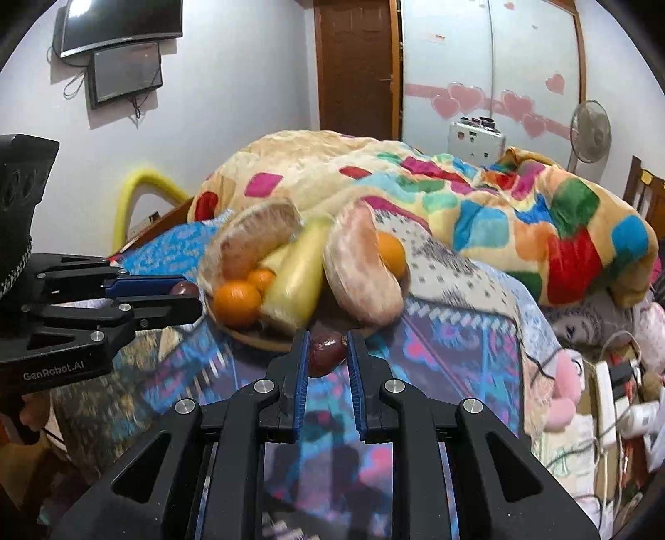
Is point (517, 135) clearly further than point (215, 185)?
Yes

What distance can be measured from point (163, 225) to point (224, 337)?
61.5 centimetres

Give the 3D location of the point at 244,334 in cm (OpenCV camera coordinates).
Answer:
(-5.9, 4.3, 18.0)

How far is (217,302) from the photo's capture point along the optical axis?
179mm

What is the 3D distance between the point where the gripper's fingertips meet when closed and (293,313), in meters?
0.047

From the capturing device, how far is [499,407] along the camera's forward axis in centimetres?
13.2

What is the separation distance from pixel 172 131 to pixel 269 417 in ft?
5.135

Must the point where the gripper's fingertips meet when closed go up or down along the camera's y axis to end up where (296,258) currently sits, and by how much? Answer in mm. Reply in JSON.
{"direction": "up", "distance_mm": 49}

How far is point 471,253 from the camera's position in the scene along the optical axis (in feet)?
1.343

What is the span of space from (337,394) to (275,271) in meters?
0.112

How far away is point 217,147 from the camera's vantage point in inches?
57.16

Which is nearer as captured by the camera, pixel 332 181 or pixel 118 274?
pixel 118 274

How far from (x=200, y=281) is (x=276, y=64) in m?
2.369

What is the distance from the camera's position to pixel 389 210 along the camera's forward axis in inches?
16.16

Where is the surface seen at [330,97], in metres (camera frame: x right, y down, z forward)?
(0.059, -1.866, 2.225)

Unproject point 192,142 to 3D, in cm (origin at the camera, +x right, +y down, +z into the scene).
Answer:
(-79.5, -80.1, 124.4)

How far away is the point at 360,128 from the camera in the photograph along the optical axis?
2.319 metres

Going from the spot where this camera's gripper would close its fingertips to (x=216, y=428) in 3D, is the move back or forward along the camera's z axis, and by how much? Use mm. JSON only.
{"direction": "back", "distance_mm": 67}

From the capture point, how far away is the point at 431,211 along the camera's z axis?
462 mm

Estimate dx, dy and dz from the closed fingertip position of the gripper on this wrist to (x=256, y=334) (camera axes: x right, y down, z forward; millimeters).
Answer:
(-52, 7, 53)

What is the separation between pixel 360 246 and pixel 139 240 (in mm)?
662

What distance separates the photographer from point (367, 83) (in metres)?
1.988

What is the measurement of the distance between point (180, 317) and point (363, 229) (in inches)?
5.65

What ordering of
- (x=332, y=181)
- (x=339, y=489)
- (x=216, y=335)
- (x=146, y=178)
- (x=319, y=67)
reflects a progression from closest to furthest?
(x=339, y=489) < (x=216, y=335) < (x=332, y=181) < (x=146, y=178) < (x=319, y=67)

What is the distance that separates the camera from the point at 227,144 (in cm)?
153.2

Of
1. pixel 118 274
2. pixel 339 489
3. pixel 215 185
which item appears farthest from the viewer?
pixel 215 185

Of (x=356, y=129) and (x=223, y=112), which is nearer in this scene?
(x=223, y=112)
